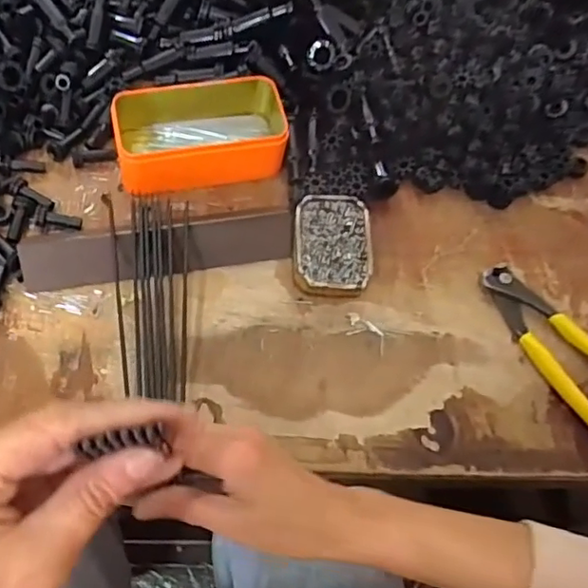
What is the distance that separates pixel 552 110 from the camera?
58.4 centimetres

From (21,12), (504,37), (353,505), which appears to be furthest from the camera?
(504,37)

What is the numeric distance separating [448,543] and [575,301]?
0.256m

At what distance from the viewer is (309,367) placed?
1.502 ft

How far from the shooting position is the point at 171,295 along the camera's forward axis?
0.443 metres

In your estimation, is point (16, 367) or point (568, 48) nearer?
point (16, 367)

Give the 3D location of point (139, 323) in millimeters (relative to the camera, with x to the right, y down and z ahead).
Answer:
(-118, 23, 431)

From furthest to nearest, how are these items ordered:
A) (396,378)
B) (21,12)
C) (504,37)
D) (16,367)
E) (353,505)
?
(504,37) → (21,12) → (396,378) → (16,367) → (353,505)

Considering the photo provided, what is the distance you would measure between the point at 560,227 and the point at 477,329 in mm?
130

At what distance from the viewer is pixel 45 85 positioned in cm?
51.4

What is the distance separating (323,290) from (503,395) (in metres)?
0.155

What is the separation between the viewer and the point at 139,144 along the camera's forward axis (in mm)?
527

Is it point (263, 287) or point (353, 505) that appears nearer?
point (353, 505)

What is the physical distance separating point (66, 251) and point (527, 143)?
0.412 meters

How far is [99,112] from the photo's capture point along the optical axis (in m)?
0.523

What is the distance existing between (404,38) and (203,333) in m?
0.324

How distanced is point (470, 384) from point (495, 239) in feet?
0.453

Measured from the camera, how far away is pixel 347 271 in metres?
0.489

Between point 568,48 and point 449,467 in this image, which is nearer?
point 449,467

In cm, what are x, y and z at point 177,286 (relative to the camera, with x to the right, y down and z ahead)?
(-9.2, -0.5, 44.6)

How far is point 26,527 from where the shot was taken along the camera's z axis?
0.195 metres

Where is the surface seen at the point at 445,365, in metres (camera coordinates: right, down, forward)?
(0.113, 0.056, 0.470)

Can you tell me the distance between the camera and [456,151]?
0.544 meters
